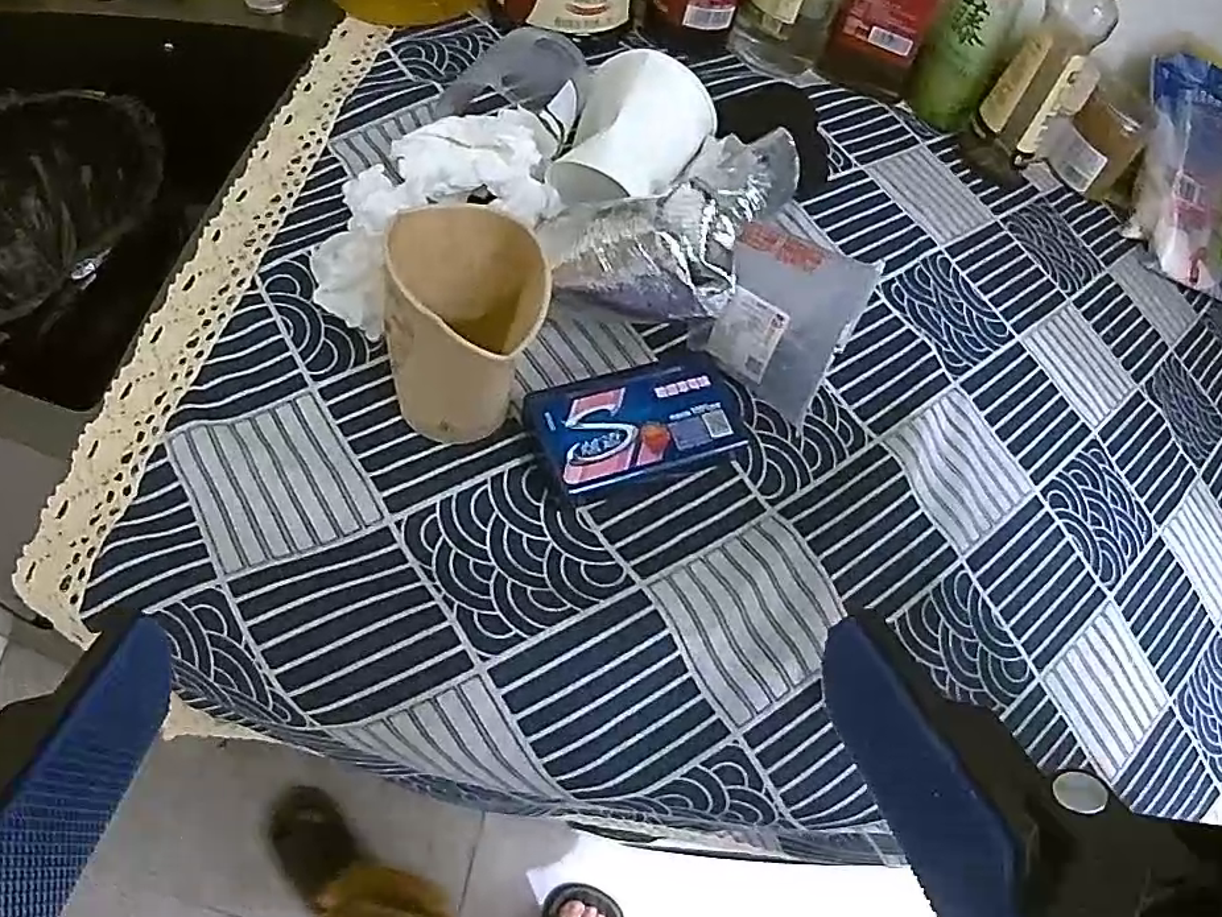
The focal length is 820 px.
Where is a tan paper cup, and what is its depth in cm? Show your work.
Position in the image: (466, 271)
Endpoints: (467, 205), (467, 441)
Size in pixels = 441 - 205 = 236 px
Real size: about 9.5 cm
Distance from the camera = focal length * real size / size in pixels = 820 * 9.5 / 236 = 33.0 cm
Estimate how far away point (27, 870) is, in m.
0.07
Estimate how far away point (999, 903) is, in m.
0.06
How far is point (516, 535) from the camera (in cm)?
33.3
